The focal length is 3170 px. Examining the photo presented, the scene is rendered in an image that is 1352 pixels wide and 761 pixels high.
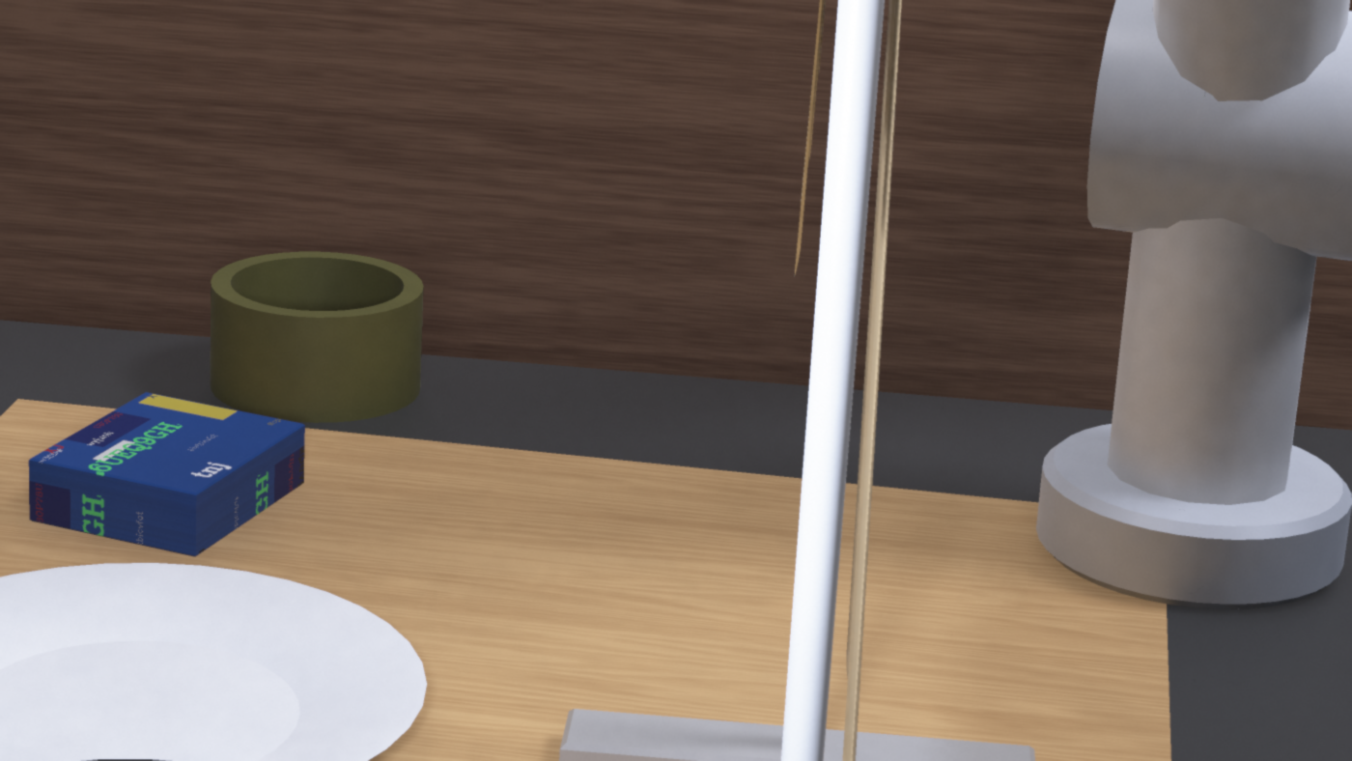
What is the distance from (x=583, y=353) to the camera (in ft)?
5.697

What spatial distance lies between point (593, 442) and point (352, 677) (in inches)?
11.13

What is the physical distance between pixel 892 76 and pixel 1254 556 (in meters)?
0.531

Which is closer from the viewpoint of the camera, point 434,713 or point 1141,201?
point 434,713

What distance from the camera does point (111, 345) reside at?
4.745ft

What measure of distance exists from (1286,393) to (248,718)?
42.9cm

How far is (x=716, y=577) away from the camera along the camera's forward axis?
1.231m

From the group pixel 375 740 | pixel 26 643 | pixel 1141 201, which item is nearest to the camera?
pixel 375 740

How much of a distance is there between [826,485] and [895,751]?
422mm

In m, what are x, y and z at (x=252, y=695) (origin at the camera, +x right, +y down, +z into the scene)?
(-0.147, 0.110, 1.100)

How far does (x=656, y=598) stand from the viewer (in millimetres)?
1210

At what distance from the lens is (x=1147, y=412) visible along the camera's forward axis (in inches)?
48.81

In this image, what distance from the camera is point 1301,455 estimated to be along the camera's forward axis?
129.7 cm

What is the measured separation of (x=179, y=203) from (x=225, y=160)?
0.036m

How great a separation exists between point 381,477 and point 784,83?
45.3 centimetres

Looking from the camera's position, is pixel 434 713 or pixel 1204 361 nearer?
pixel 434 713

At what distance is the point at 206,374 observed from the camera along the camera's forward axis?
141.7 cm

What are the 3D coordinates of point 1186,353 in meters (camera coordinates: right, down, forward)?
(0.197, -0.010, 1.223)

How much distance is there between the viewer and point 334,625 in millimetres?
1137

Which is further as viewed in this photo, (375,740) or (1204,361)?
(1204,361)

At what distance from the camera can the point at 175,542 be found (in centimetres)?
122.2

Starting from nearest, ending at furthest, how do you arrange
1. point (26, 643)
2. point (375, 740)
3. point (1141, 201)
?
point (375, 740), point (26, 643), point (1141, 201)

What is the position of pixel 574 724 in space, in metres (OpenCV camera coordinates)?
(-0.035, 0.117, 1.075)
